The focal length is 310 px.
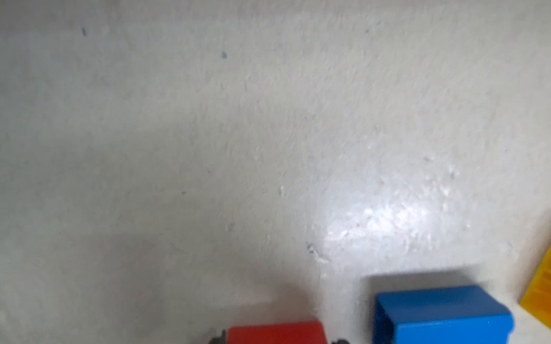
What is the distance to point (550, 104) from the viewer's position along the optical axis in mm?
96

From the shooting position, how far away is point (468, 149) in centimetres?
9.7

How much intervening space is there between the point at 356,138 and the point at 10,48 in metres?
0.095

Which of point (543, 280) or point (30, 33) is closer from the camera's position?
point (30, 33)

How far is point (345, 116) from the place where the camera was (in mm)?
92

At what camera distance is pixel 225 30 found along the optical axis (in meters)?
0.084

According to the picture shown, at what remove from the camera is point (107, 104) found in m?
0.086

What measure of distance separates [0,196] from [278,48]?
87 mm

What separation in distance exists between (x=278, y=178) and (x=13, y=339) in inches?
3.80

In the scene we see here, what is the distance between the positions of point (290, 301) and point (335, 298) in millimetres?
16

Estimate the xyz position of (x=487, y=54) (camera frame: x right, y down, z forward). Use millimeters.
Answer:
(63, -32, 91)

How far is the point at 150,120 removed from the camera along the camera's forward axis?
88mm

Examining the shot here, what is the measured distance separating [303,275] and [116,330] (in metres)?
0.063

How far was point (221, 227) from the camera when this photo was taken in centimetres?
9.6

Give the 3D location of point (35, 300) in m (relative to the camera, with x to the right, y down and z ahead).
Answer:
(-0.074, 0.037, 0.096)

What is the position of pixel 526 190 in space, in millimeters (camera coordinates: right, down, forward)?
(85, 6, 102)

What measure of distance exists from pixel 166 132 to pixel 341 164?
2.06 inches

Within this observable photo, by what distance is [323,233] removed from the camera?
100 mm

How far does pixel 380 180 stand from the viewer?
9.7 centimetres
